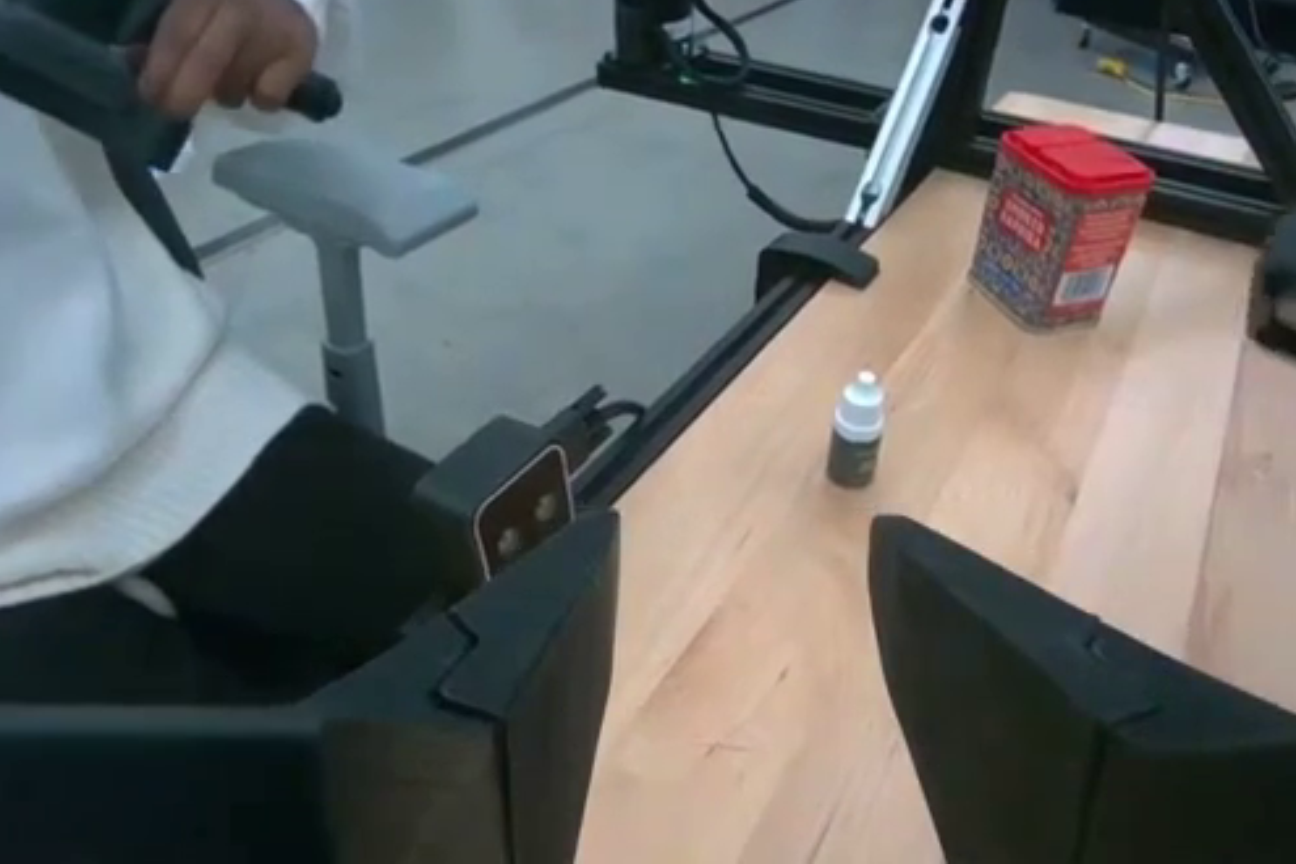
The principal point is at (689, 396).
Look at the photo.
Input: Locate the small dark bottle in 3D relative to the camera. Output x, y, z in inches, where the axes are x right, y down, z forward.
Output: [2.6, 0.5, 12.5]
